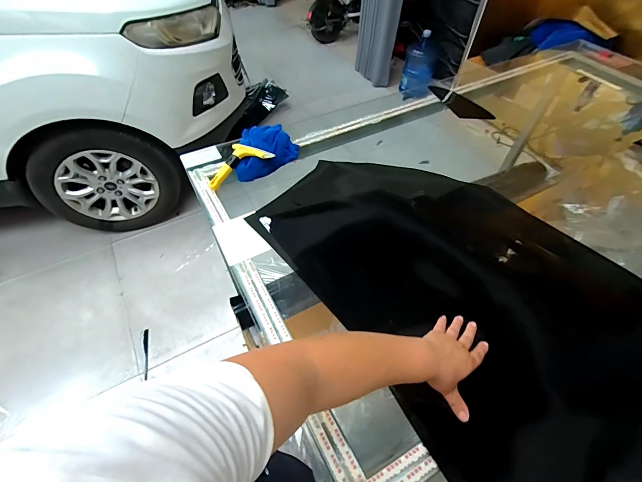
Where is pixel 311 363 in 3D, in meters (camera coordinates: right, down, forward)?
(-0.009, 0.120, 0.319)

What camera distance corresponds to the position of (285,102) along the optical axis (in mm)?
2438

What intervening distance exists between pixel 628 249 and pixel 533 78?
5.172 ft

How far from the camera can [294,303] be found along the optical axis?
38.77 inches

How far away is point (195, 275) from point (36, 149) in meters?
0.828

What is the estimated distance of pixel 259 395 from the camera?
23.8 cm

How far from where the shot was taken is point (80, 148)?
1399 millimetres

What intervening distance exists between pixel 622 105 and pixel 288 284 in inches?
89.62

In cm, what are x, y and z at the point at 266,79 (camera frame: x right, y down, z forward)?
(-41.1, -120.9, 243.9)

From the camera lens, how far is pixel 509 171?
151.9 centimetres

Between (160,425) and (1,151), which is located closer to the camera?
(160,425)

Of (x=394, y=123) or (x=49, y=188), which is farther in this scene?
(x=49, y=188)

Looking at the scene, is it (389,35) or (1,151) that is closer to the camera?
(1,151)

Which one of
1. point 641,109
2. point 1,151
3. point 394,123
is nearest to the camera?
point 394,123

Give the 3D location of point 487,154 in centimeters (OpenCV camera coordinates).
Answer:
(124.7, -64.6, 244.1)

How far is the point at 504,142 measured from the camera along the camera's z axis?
93.41 inches

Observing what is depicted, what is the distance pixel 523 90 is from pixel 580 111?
0.368 metres

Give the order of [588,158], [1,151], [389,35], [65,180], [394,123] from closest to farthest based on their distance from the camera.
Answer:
[394,123], [1,151], [65,180], [588,158], [389,35]

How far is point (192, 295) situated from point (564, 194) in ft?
5.451

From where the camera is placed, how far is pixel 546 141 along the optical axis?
2223 millimetres

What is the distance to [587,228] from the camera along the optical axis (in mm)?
1122

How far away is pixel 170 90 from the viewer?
141.4cm

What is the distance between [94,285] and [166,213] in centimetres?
49.6
